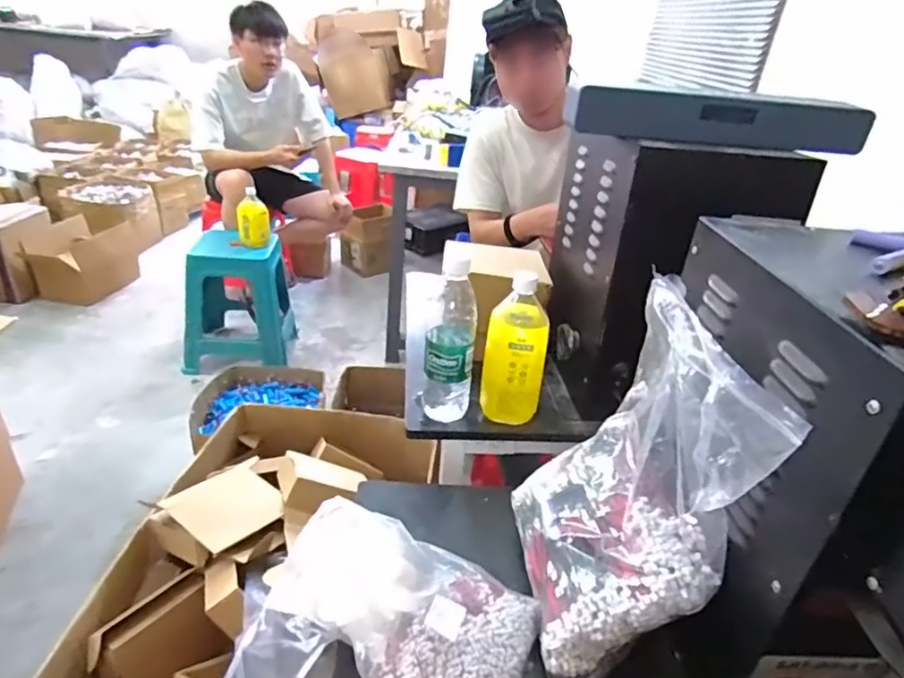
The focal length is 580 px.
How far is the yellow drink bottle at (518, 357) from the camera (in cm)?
78.0
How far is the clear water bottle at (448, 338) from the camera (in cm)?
77.0
